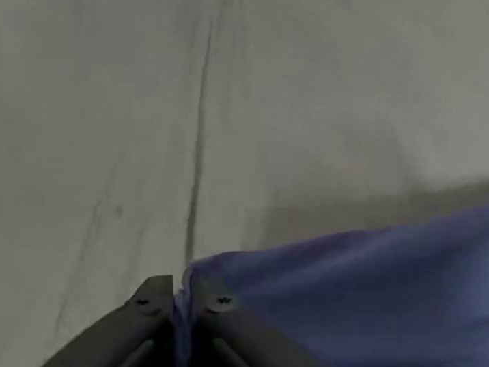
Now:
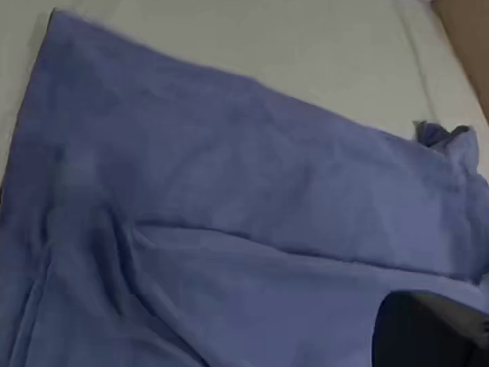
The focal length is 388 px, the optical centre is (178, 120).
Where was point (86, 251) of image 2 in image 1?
out of view
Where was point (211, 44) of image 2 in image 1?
[364, 70]
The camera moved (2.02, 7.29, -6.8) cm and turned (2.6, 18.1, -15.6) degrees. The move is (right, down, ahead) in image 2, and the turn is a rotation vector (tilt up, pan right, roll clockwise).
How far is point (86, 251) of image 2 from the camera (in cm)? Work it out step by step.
Same point in image 1: out of view, so can't triangulate
Depth ~ 20.4 cm
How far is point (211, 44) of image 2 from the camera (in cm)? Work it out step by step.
Same point in image 1: (364, 70)
Lens distortion: too large to triangulate
Depth ~ 35.3 cm
